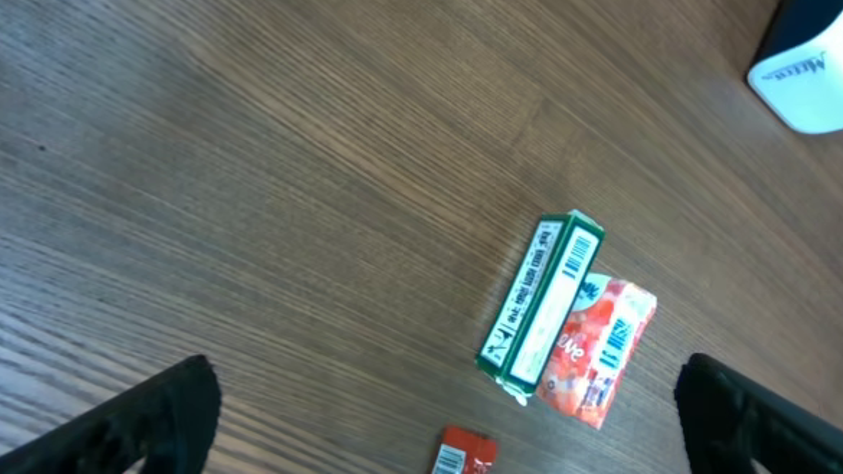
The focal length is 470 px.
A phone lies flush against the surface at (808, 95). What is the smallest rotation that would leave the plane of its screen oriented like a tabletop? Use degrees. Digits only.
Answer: 84
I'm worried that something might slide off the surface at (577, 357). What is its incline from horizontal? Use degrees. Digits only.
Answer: 68
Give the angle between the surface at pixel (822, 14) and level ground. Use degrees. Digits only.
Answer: 83
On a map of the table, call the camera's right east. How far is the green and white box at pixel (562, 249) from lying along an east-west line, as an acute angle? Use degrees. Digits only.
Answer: 62
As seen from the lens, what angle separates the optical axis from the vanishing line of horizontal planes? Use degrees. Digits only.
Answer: 70
